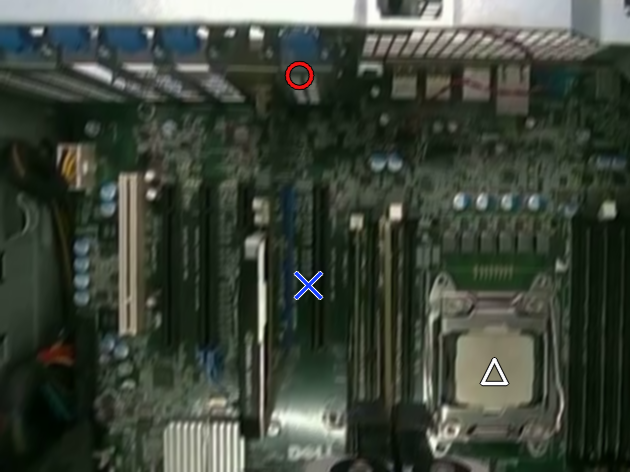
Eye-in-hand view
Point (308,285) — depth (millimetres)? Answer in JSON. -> {"result_mm": 339}
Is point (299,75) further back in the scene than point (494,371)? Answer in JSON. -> {"result": false}
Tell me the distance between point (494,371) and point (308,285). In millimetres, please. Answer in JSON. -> {"result_mm": 112}
